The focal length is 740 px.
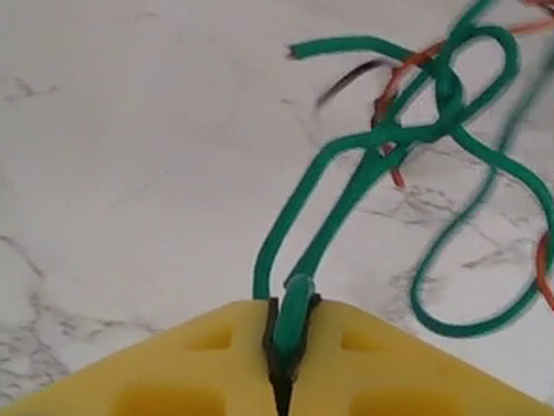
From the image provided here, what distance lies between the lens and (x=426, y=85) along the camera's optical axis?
0.255m

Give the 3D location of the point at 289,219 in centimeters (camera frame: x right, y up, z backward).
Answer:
(0.4, -0.3, -24.1)

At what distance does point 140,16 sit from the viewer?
0.233 m

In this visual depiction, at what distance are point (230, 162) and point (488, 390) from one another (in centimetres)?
17.1

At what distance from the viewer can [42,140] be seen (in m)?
0.224

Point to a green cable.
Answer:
[432,112]

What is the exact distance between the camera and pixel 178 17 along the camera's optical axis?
0.773 ft

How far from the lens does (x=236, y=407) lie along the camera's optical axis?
70 mm

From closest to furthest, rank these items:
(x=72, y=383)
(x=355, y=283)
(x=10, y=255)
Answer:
(x=72, y=383), (x=10, y=255), (x=355, y=283)

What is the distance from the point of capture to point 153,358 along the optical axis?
3.09 inches

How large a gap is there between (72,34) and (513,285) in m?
0.171

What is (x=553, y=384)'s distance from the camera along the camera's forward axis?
261 millimetres

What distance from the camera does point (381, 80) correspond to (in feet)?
0.827

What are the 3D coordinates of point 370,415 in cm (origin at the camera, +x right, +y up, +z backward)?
(0.9, -2.0, -7.5)

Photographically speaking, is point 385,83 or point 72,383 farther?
point 385,83

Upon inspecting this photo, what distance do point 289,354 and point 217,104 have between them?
0.166 m

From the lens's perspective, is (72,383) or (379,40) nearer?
(72,383)

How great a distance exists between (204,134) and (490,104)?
10.5cm
